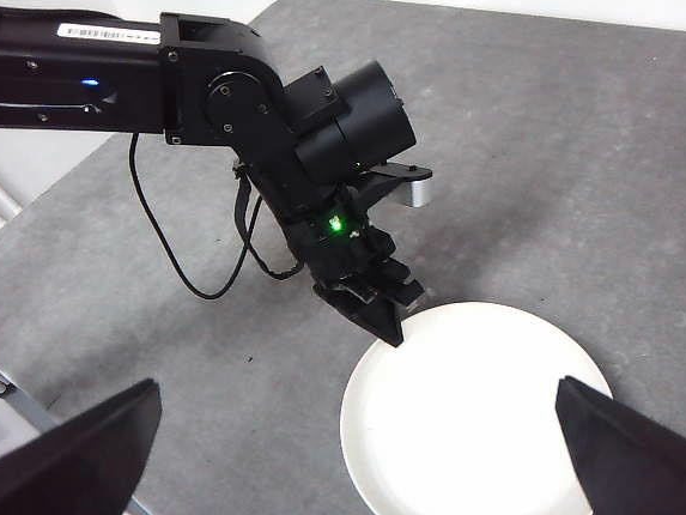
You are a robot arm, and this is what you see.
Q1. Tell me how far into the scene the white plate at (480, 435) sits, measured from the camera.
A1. About 42.2 centimeters.

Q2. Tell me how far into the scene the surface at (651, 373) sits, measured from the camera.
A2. About 41.9 centimeters.

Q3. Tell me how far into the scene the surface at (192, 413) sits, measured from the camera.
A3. About 50.5 centimeters.

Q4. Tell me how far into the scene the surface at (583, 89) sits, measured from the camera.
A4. About 64.4 centimeters.

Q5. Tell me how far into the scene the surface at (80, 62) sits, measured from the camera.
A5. About 27.4 centimeters.

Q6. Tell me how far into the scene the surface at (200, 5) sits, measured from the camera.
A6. About 116.6 centimeters.

